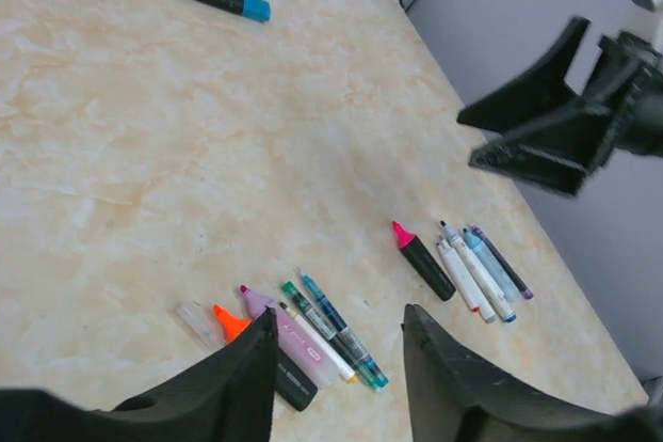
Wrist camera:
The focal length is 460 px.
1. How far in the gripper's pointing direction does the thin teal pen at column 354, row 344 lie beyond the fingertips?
11.5 centimeters in the pointing direction.
